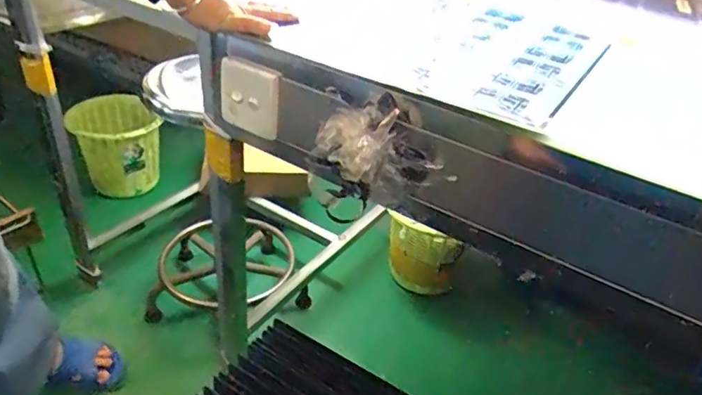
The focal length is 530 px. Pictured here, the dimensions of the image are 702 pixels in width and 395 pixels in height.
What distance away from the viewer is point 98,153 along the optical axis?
151.0 cm

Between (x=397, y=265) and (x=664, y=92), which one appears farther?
(x=397, y=265)

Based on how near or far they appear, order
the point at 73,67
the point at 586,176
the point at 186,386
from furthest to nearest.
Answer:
the point at 73,67 > the point at 186,386 > the point at 586,176

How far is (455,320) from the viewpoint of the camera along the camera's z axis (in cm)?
133.0

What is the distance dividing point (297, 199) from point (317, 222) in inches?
3.03

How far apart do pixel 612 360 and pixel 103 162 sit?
1399mm

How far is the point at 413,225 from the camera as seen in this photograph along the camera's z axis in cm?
122.5

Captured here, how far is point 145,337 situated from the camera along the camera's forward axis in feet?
4.08

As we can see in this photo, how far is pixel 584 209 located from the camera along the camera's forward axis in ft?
1.66

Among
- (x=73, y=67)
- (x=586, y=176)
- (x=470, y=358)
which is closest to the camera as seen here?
(x=586, y=176)

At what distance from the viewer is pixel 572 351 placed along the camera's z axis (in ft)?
3.90

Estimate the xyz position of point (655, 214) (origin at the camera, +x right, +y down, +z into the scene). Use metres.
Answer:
(0.265, 0.015, 0.464)

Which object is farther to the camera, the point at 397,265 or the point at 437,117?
the point at 397,265

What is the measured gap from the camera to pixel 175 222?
1.41 m

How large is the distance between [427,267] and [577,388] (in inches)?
16.75

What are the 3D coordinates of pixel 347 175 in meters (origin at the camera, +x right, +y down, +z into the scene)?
(-0.004, -0.023, 0.558)

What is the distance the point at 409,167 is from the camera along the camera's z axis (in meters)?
0.57

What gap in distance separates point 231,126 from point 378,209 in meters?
0.53

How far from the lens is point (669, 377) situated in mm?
1072

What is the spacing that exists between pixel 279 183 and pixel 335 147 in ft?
2.59

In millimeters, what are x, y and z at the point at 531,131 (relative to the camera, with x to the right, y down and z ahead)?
(168, -62, 496)

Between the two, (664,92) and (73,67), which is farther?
(73,67)

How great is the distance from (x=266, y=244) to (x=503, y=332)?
25.01 inches
